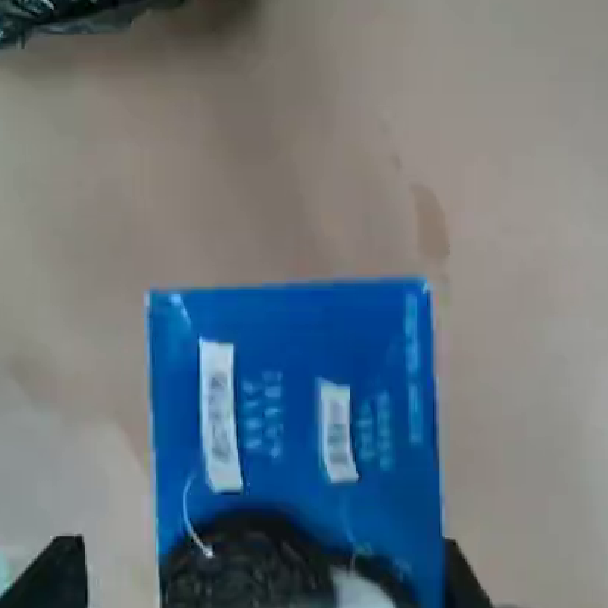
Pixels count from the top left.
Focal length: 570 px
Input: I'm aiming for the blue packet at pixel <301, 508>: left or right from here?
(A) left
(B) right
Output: B
